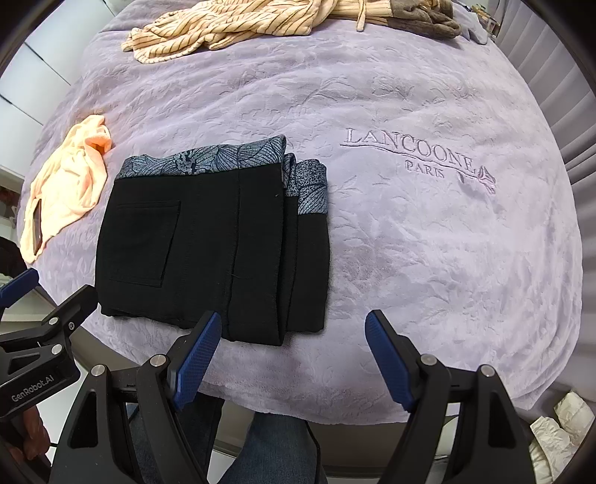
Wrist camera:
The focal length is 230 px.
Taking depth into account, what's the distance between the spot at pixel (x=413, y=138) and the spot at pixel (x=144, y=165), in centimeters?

38.0

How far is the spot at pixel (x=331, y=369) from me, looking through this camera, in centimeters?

22.1

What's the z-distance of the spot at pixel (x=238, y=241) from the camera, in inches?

8.4

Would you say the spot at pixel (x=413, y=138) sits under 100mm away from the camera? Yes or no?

No.

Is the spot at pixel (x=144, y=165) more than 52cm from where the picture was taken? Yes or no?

No.

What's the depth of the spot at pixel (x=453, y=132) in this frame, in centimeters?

27.0

